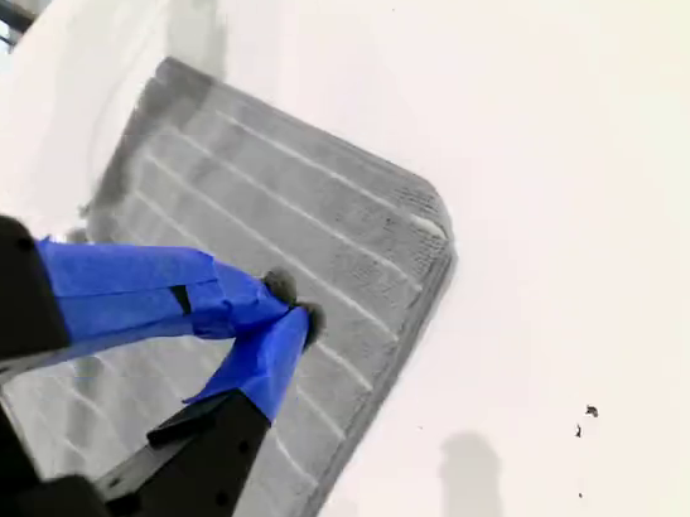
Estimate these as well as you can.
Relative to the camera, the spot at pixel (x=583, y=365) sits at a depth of 20.6 cm.
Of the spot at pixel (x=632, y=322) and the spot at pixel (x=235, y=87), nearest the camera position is the spot at pixel (x=632, y=322).
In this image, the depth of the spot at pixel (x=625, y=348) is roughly 19.9 cm.
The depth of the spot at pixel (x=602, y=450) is 19.5 cm.
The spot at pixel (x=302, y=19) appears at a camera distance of 36.2 cm.
